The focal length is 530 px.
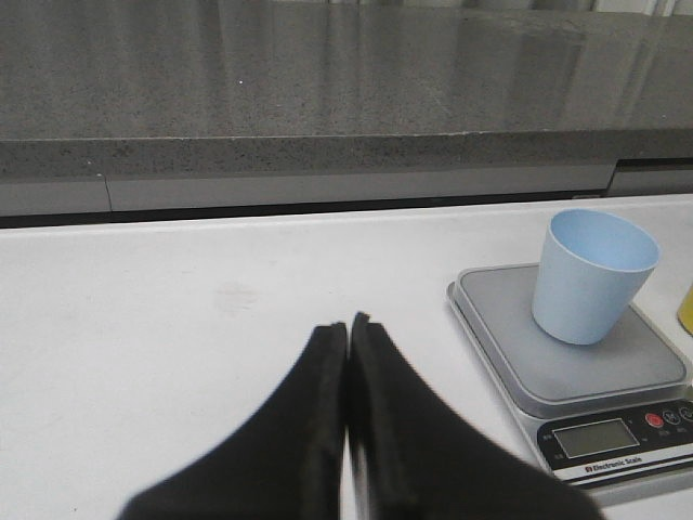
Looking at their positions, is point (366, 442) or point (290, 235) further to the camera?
point (290, 235)

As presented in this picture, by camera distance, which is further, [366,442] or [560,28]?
[560,28]

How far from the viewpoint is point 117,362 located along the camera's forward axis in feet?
1.34

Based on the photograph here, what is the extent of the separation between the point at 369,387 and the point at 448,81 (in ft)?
2.20

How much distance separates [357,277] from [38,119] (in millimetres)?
347

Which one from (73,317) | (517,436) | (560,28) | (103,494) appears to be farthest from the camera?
(560,28)

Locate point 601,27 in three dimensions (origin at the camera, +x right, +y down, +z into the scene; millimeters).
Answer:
(501, -411, 1056)

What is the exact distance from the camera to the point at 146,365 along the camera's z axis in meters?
0.41

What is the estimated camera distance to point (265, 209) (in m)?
0.59

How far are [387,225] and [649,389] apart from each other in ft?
0.97

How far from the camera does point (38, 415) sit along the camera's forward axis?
36.8 centimetres

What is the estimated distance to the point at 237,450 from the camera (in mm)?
69

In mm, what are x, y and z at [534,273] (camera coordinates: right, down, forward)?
(167, 34, 477)

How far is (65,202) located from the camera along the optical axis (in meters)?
0.54

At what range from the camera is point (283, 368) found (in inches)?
16.35

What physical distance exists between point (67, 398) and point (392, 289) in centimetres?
27.8

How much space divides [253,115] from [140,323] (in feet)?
0.81

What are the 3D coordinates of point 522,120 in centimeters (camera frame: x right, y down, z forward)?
(20.1, -13.2, 61.1)

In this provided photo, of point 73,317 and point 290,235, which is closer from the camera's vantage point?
point 73,317

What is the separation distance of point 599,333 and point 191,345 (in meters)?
0.32

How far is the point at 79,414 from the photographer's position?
371 millimetres

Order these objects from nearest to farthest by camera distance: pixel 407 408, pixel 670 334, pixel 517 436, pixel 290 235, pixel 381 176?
pixel 407 408 → pixel 517 436 → pixel 670 334 → pixel 290 235 → pixel 381 176

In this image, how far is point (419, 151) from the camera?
56.9 centimetres
